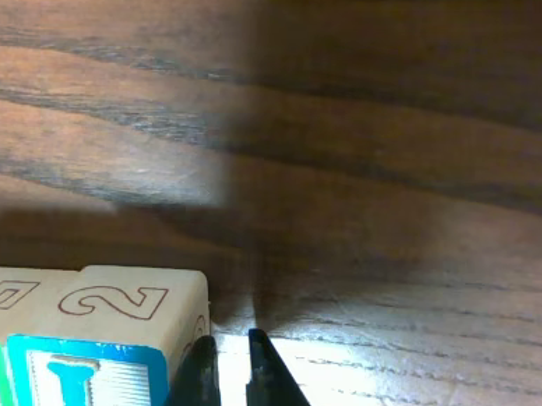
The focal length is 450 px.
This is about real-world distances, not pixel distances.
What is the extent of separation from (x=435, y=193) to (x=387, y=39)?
0.030 m

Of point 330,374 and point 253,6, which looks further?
point 330,374

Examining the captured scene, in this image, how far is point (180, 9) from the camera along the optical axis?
86 mm

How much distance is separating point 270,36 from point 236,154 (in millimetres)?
23

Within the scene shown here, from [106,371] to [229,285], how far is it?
1.33 inches

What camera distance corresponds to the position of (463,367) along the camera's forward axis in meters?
0.102

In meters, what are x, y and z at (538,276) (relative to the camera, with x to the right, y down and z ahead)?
(0.052, 0.015, 0.095)

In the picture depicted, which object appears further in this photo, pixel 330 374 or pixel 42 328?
pixel 330 374

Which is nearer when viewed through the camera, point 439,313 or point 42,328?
point 42,328

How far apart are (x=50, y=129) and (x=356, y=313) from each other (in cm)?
7.8

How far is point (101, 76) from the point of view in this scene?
90 millimetres

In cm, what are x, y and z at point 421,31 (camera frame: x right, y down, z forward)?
(2.6, -3.0, 8.4)

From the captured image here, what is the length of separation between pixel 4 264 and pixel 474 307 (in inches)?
4.24

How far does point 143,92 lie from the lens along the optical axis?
0.298ft

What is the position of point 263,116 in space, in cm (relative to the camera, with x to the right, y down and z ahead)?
(-0.2, -1.7, 9.0)

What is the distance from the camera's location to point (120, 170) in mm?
96

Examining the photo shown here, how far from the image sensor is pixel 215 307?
0.103 m

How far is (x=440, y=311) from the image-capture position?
0.325 ft

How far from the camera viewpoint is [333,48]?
3.38 inches

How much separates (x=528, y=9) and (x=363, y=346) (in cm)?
7.2

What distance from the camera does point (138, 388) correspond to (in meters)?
0.077
